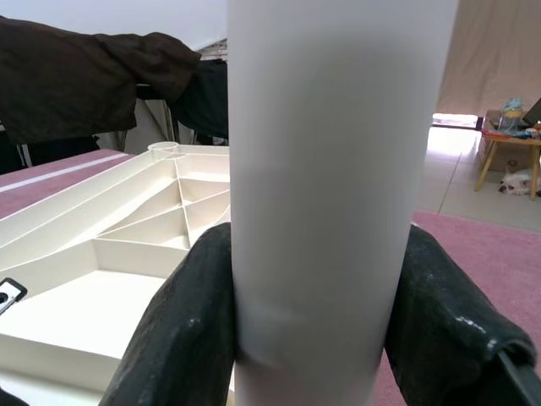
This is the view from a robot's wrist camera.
From the camera's point of view, how much farther is the point at (130, 69) than the point at (235, 268)?
1. 86.4 cm
2. 30.6 cm
3. 145.2 cm
4. 51.5 cm
Answer: 1
From the camera's point of view, how much farther is the point at (507, 233) than the point at (404, 322)?
1. 18.3 cm
2. 30.7 cm
3. 51.5 cm
Answer: 2
From the camera's point of view, how much farther is the point at (42, 186) than the point at (283, 359)?
1. 34.0 cm
2. 47.6 cm
Answer: 2
What is the distance between the point at (235, 268) and the point at (173, 288), measured point to point, in centimetres?
Answer: 1.2 cm.
More than 10 cm between the camera and the point at (173, 288)?
1. Yes
2. No
Answer: 2
If you measured straight from the point at (42, 186) to the point at (507, 233) with a ruler, what would you get?
1. 132.8 cm
2. 270.6 cm
3. 65.2 cm
4. 32.0 cm
Answer: 3
